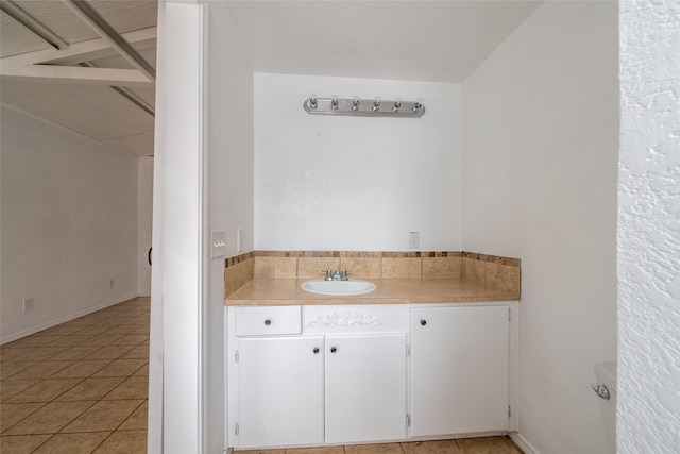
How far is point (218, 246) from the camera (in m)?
1.25
